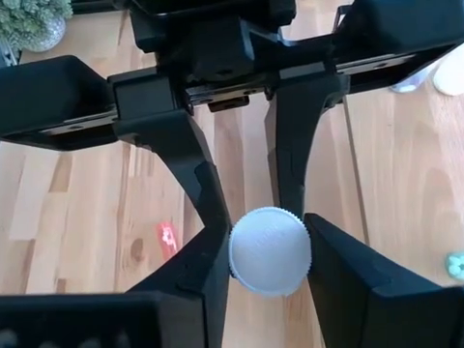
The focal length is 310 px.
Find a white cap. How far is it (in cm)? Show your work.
Pixel: (269, 236)
Opposite edges: (270, 207), (270, 295)
Apparent size = 295 - 207 = 88 px
Actual size ≈ 2.6 cm
Depth = focal length × actual size / apparent size = 310 × 2.6 / 88 = 9.2 cm
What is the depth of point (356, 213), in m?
0.430
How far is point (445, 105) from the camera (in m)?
0.312
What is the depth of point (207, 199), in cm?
14.3
